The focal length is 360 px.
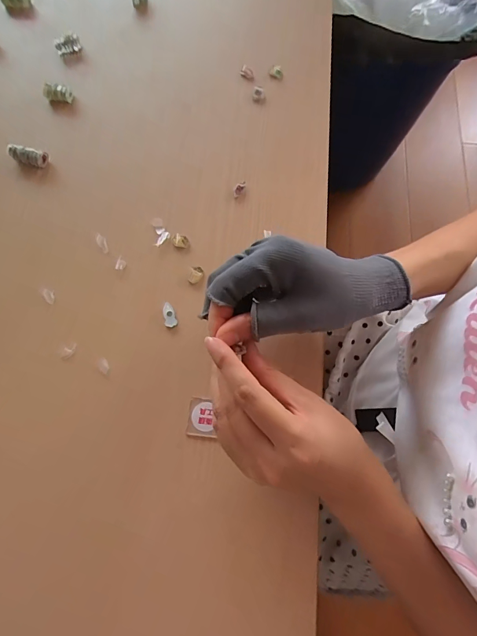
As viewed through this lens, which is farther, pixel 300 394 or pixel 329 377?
pixel 329 377

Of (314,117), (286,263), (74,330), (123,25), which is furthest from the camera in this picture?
(123,25)

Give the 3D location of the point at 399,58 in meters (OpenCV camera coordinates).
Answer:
(0.290, -0.468, 0.651)

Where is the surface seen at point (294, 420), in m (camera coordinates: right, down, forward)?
(0.032, 0.059, 0.207)

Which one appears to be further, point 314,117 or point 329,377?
point 329,377

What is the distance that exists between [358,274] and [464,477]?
144 millimetres

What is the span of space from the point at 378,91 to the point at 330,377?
64.0 cm

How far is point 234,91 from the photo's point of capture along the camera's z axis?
395 millimetres

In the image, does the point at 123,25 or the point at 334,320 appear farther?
the point at 123,25

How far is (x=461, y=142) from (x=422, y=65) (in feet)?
1.996

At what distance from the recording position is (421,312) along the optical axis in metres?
0.361

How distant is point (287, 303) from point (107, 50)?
1.289 feet

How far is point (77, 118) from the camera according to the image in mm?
384

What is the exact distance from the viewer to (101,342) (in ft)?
1.008

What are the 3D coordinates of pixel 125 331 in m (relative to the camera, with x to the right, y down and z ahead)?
(-0.097, 0.012, 0.310)

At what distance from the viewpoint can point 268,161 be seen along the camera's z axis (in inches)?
14.46

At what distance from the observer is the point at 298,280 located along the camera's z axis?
240mm

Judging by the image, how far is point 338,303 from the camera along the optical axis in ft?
0.794

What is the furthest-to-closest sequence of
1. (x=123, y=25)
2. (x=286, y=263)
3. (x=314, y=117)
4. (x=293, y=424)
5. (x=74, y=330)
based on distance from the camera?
(x=123, y=25)
(x=314, y=117)
(x=74, y=330)
(x=286, y=263)
(x=293, y=424)

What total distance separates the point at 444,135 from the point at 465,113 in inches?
8.99

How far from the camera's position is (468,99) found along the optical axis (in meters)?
1.283

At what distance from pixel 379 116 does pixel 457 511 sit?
2.871 feet

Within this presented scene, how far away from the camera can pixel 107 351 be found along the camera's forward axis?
30.6 cm
